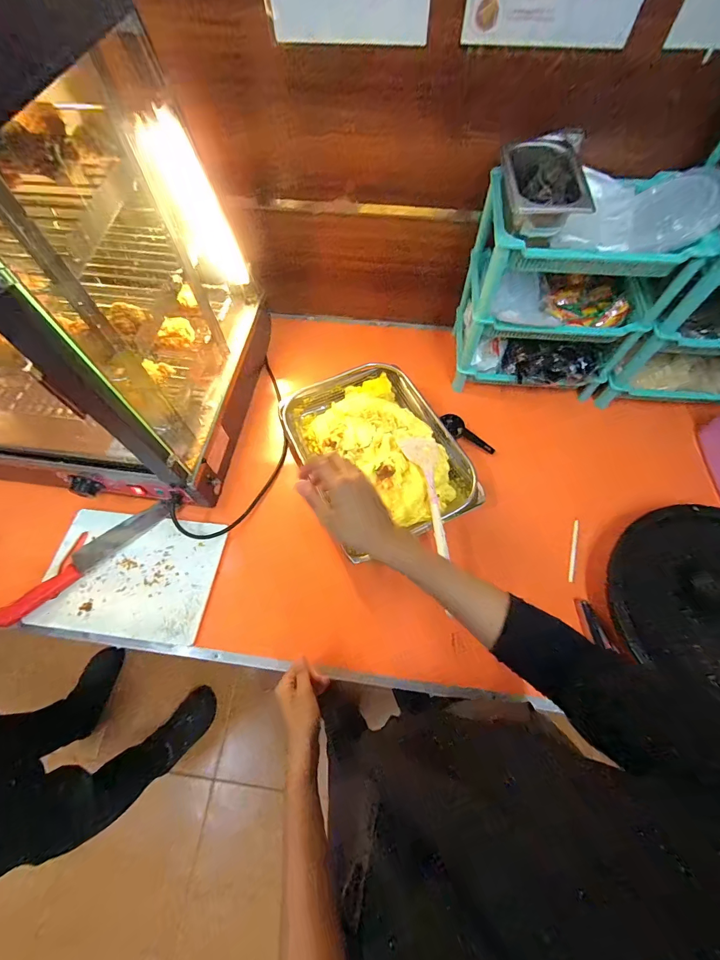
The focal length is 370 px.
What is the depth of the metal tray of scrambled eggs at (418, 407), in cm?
71.2
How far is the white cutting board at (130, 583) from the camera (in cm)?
65.0
